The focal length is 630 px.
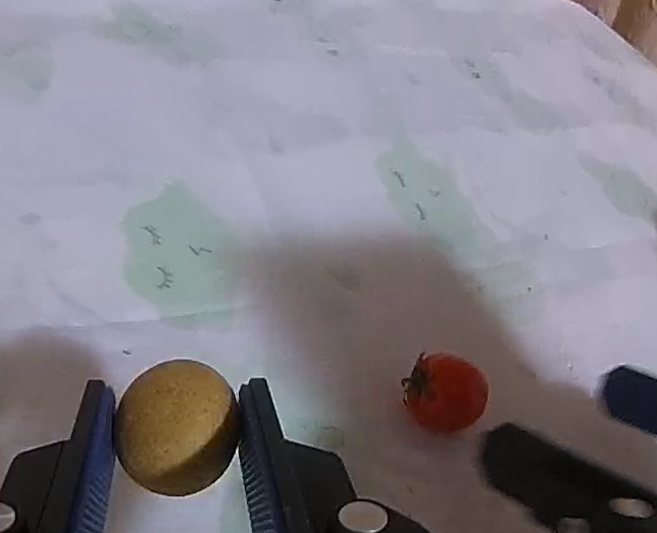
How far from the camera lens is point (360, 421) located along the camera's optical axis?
20.6 cm

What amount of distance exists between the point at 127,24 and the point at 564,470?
1.113 feet

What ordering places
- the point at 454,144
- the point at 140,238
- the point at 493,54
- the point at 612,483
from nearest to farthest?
1. the point at 612,483
2. the point at 140,238
3. the point at 454,144
4. the point at 493,54

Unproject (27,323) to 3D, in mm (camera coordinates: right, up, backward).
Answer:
(-102, -20, -196)

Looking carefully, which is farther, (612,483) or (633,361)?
(633,361)

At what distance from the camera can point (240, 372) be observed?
206 millimetres

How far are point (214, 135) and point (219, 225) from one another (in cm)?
6.3

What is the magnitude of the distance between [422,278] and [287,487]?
7.05 inches

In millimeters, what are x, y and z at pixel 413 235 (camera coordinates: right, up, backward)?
(38, 13, -276)

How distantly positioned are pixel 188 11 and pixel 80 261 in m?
0.226

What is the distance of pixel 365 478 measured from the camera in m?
0.191

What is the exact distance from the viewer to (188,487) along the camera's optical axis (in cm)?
11.2

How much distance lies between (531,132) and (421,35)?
11.6cm

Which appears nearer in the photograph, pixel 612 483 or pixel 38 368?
pixel 612 483

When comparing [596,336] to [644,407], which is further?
[596,336]

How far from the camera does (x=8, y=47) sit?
30.9 centimetres

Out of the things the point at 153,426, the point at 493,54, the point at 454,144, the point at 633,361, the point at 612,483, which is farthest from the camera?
the point at 493,54

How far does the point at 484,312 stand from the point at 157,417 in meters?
0.174

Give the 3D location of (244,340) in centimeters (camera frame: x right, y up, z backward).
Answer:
(-2.9, -2.6, -21.6)

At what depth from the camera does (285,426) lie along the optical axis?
19.7 cm

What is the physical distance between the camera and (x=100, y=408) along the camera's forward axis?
0.106 metres

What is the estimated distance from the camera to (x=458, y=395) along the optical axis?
0.200 meters

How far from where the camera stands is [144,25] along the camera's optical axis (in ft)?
1.155
